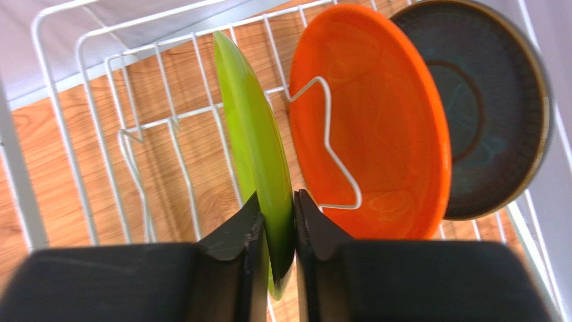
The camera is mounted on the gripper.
What depth would a depth sensor at the camera report for point (391,190)? I need it in centimetres. Answer in JSON.

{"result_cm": 15.9}

I want to know how far point (271,155) is from the camera. I need it in centimetres. Answer in JSON.

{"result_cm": 10.4}

Give me the range from the camera to point (277,77). I need it in centimetres. Answer in JSON.

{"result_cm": 24.9}

How far from the camera would you say point (499,236) is? I need it in centimetres. Answer in JSON.

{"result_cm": 26.5}

From the camera, how far is point (330,60)? I need it in centimetres. Answer in JSON.

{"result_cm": 18.1}

distance from camera to point (71,47)? I need it in centimetres. Answer in JSON.

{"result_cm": 20.7}

Guess how far point (176,38) is from the lens. I need it in centimetres. Answer in JSON.

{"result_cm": 23.4}

What is the Euclidean distance between point (499,236) and point (391,190)? I need it in centimetres. Answer in JSON.

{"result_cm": 18.5}

